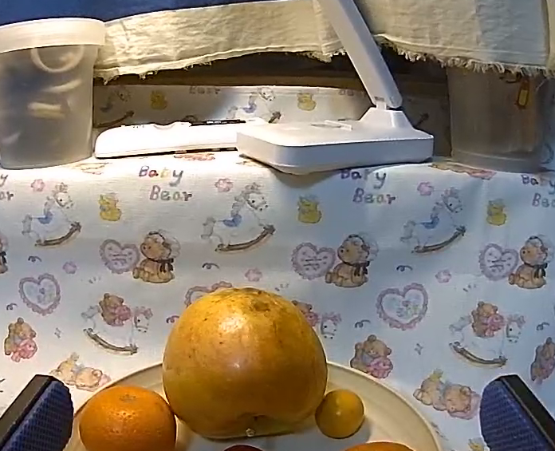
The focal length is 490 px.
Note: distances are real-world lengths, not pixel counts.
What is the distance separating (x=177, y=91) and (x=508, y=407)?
0.383m

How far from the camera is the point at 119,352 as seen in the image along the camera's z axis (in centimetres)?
33.2

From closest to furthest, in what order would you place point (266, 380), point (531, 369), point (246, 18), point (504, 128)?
point (266, 380) < point (531, 369) < point (504, 128) < point (246, 18)

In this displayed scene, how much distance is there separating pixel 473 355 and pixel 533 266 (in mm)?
76

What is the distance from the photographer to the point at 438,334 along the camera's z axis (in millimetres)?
319

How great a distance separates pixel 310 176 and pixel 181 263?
0.103 metres

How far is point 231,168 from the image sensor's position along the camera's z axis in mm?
313

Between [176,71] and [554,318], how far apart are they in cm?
36.6

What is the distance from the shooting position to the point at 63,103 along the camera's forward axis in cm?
32.3

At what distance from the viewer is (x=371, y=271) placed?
0.324 metres

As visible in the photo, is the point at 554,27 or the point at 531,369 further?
the point at 531,369

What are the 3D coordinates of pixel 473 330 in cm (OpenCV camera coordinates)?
(13.4, 7.1, 31.1)

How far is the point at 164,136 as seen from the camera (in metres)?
0.357

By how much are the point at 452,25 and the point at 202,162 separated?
0.186 meters

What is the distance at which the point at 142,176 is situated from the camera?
1.020 feet

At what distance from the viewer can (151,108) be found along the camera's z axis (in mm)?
416

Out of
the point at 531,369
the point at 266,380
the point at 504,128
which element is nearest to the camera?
the point at 266,380

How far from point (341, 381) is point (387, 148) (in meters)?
0.153

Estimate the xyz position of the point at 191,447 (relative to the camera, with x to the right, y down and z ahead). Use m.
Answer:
(-0.047, 0.120, 0.244)

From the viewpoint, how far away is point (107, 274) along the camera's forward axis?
0.325 metres

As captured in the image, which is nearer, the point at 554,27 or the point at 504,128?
the point at 554,27

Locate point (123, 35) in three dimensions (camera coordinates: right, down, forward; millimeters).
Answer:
(-120, -148, 348)
